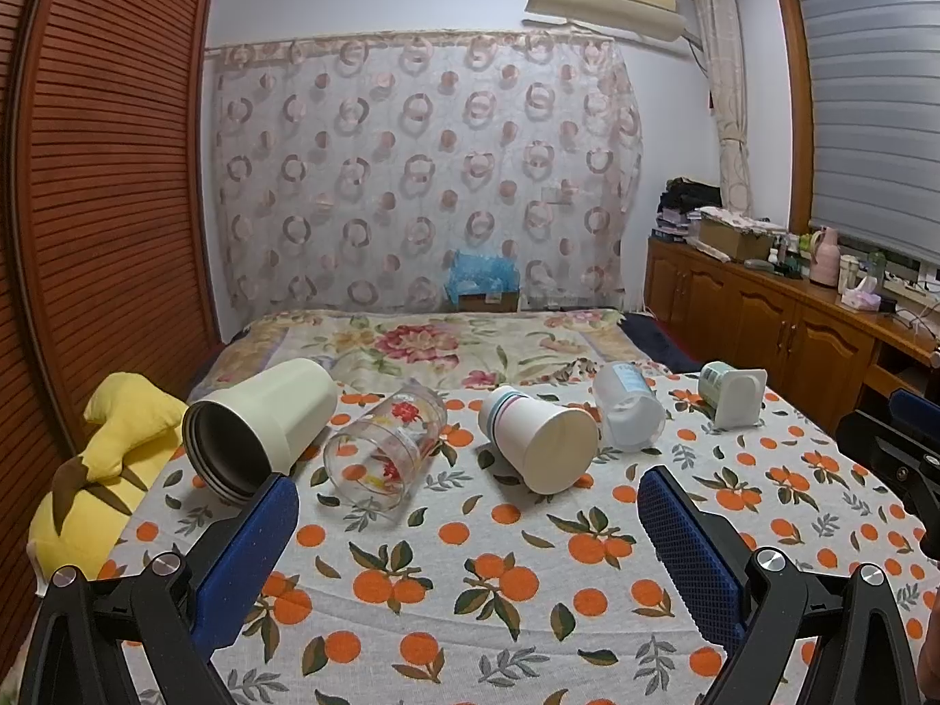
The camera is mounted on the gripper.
> Does the white paper cup at (x=548, y=440) measure less than 0.026 meters from side to side?
Nope
> Which object lies further away from the lens, the white paper cup at (x=548, y=440) or the floral bedspread at (x=476, y=350)?
The floral bedspread
> Please estimate how far the white paper cup at (x=548, y=440) lies from the orange-print cloth at (x=491, y=629).
About 0.136 meters
> How long is the white paper cup at (x=548, y=440), measured along its longest visible side?
About 0.096 meters
